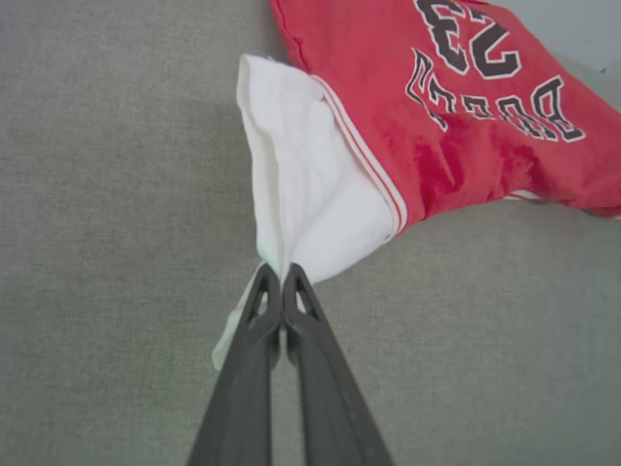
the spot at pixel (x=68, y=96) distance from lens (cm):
19
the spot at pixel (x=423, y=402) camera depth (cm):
22
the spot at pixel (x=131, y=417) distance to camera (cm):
17
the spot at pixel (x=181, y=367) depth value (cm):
18
